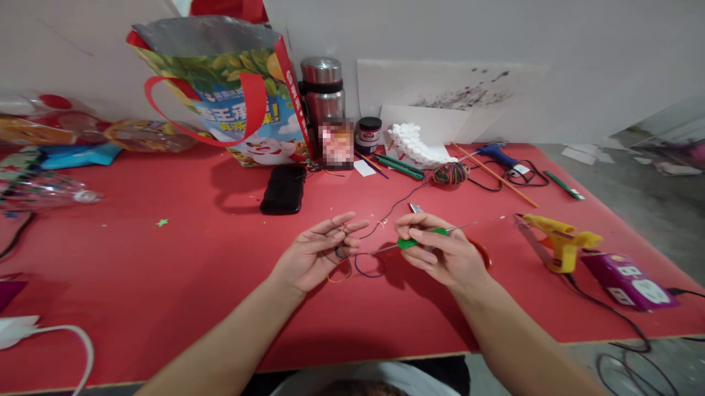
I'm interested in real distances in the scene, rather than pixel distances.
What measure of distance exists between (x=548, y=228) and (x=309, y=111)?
0.544 m

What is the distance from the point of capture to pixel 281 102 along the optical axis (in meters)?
0.274

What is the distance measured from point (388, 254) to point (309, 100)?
419mm

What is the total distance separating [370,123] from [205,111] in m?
0.308

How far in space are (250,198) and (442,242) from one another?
383mm

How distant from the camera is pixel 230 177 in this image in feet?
1.371

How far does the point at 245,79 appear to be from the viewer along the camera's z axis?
7.75 inches

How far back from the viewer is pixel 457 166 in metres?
0.378

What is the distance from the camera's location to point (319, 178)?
0.427 m

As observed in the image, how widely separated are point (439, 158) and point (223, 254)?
525mm

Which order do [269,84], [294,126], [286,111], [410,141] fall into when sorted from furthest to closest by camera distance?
1. [410,141]
2. [294,126]
3. [286,111]
4. [269,84]

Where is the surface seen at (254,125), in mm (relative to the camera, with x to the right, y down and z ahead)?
(-131, -126, 222)

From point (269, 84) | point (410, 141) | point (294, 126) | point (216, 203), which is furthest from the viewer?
point (410, 141)

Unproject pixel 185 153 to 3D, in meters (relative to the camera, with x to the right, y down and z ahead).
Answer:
(-0.445, -0.158, 0.451)

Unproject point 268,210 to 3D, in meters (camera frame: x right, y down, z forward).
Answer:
(-0.180, 0.030, 0.356)

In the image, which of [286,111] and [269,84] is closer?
[269,84]

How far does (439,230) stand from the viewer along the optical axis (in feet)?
0.722

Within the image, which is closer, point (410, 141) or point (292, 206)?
point (292, 206)

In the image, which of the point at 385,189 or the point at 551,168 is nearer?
the point at 385,189

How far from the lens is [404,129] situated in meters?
0.416

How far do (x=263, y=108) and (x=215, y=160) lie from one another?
34.2cm

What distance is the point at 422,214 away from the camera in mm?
226

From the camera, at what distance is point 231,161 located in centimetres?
45.2
